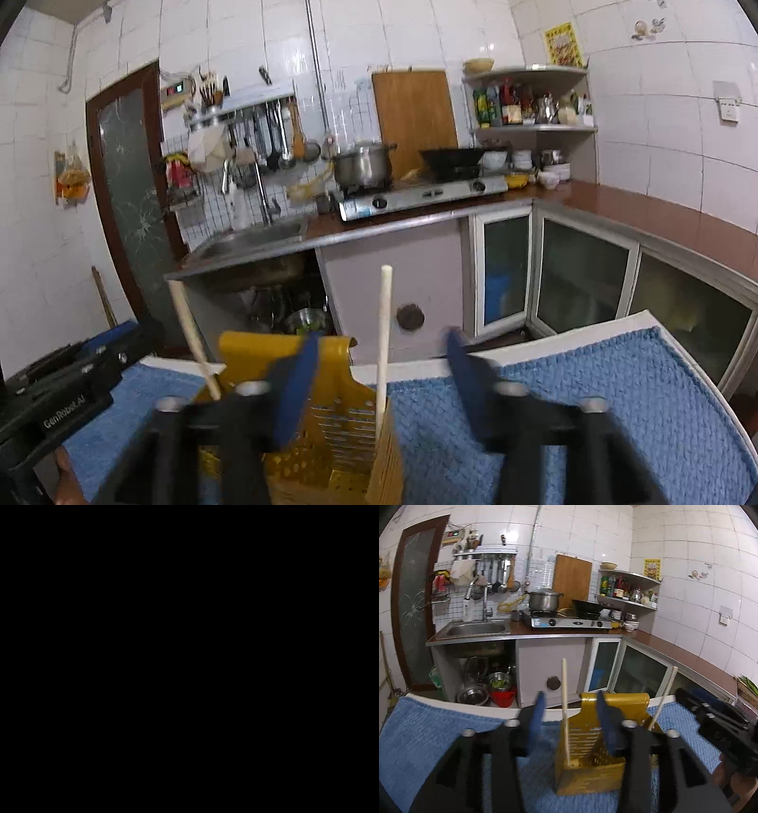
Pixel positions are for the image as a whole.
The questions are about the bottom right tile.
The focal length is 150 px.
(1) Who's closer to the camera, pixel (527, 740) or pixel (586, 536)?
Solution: pixel (527, 740)
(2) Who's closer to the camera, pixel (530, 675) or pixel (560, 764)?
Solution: pixel (560, 764)
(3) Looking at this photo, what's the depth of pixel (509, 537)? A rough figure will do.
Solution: roughly 974 millimeters
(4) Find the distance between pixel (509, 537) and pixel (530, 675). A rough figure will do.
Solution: roughly 1272 millimeters
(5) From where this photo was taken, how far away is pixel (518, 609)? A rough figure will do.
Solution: roughly 1304 millimeters
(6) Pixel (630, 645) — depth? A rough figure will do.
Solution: roughly 1214 millimeters
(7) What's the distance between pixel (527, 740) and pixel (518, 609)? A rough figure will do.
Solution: roughly 1406 millimeters
